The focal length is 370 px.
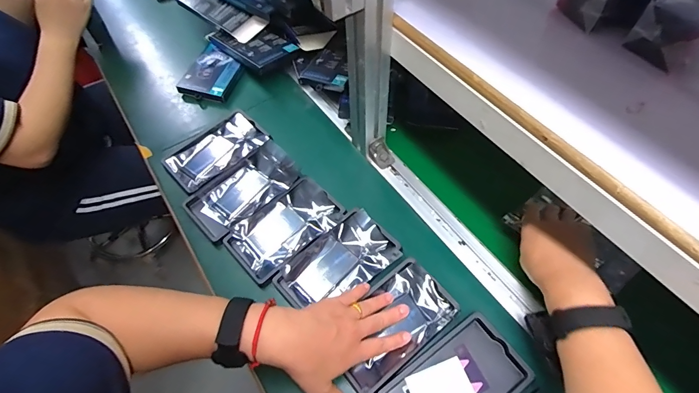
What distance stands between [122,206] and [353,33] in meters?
0.731

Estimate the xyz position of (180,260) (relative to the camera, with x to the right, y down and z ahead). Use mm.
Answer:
(-580, 220, 1263)

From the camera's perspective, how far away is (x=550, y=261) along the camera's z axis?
41.5cm

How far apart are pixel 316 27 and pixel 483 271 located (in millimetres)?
543

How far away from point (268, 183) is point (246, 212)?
58 millimetres

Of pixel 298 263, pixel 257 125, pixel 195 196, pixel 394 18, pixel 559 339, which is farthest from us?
pixel 257 125

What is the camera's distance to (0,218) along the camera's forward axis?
0.846m

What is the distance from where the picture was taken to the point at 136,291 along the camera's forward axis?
14.63 inches

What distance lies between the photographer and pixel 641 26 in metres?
0.356

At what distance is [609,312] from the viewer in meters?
0.348

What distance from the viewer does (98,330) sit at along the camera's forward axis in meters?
0.330

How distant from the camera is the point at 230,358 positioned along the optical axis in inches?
14.55

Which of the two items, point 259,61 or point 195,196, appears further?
point 259,61

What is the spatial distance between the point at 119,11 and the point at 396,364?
0.974 m

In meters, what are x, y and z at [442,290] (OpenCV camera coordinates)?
(0.118, 0.120, 0.470)

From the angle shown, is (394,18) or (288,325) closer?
(288,325)

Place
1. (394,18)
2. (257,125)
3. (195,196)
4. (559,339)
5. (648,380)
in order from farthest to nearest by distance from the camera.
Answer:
(257,125)
(195,196)
(394,18)
(559,339)
(648,380)

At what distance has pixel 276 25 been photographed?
0.707 meters

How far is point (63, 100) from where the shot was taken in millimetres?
655

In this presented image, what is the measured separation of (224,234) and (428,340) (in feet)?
1.005

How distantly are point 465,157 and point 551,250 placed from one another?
0.251 meters

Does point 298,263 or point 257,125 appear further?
point 257,125

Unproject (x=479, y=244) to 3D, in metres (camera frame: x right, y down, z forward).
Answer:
(0.185, 0.069, 0.527)
